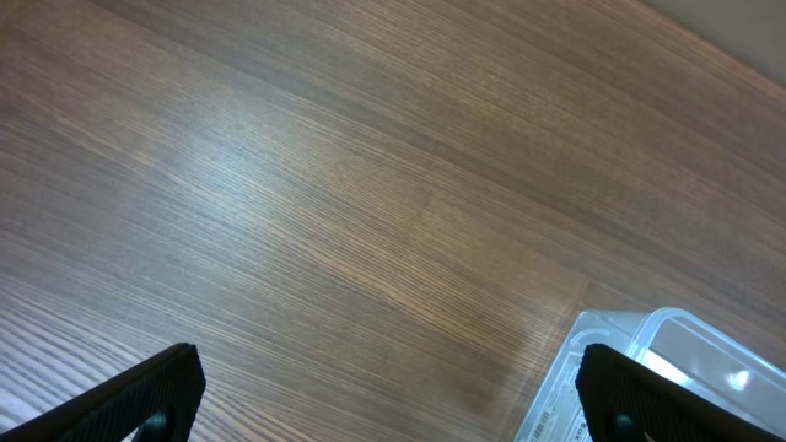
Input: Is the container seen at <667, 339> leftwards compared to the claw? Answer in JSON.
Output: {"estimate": false}
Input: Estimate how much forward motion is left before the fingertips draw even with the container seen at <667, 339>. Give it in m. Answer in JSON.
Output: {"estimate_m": 0.208}
